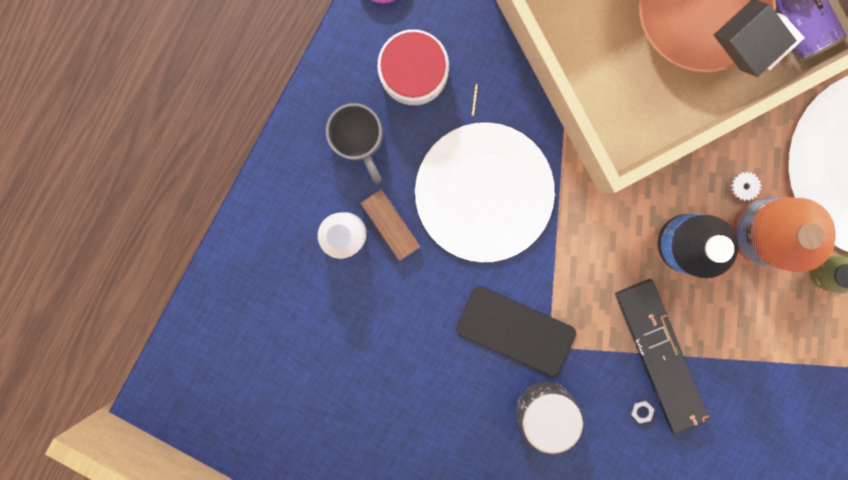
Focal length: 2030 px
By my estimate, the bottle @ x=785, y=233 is 2.34 m from the camera.
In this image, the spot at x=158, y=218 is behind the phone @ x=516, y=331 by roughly 0.82 m.
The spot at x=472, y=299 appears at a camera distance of 2.61 m.
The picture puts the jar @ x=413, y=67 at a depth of 2.47 m.
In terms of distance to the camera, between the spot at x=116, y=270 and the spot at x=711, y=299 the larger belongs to the spot at x=116, y=270.
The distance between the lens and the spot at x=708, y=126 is 2.49 m.
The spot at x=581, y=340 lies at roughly 2.61 m from the camera.
